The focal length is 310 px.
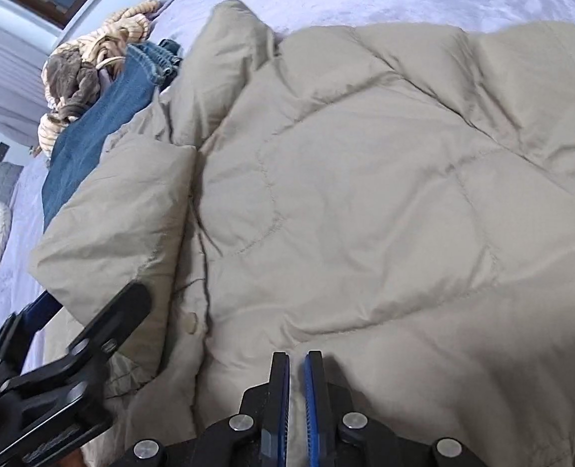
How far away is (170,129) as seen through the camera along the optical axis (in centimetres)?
23.4

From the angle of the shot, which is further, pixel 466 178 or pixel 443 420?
pixel 466 178

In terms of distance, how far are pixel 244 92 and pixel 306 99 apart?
54mm

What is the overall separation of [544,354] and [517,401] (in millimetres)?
19

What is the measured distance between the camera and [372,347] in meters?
0.111

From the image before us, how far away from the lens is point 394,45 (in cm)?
16.1

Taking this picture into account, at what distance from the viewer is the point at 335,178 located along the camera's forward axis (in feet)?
0.514

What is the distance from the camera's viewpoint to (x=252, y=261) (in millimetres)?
174

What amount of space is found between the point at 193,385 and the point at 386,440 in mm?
122

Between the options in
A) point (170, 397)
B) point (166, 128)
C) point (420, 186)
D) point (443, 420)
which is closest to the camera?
point (443, 420)

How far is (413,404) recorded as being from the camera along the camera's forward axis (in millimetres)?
92

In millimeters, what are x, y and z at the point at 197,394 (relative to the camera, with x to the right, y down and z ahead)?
(-50, 86, 146)

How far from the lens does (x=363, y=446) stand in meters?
0.060

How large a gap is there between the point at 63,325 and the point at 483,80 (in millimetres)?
447

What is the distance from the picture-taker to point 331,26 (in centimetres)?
19.7

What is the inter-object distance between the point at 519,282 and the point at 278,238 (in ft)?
0.398

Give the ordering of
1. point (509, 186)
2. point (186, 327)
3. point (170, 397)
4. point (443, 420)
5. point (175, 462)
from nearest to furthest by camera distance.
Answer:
point (175, 462)
point (443, 420)
point (509, 186)
point (170, 397)
point (186, 327)

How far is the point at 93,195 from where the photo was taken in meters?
0.181

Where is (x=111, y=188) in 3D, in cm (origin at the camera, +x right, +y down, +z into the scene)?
(-11.9, -3.4, 18.3)

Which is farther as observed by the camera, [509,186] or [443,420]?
[509,186]

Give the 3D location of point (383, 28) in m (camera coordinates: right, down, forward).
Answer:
(0.066, -0.151, 0.177)

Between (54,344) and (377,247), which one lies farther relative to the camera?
(54,344)

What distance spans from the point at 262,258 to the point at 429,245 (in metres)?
0.090
